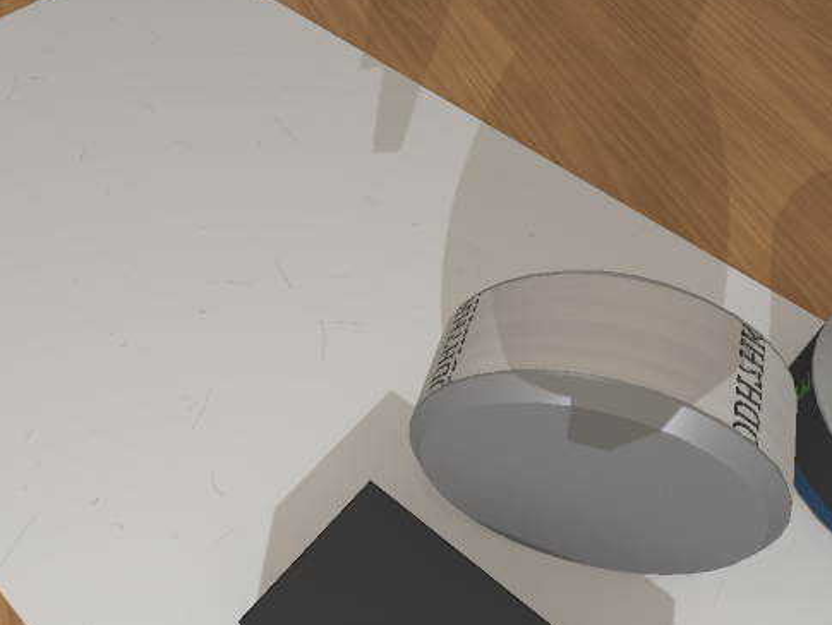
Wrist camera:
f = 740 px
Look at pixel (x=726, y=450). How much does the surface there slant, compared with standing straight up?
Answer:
Around 37°
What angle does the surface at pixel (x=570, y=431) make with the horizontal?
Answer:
Around 90°
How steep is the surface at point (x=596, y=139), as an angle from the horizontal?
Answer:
Around 0°
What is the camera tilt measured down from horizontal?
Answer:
Around 53°
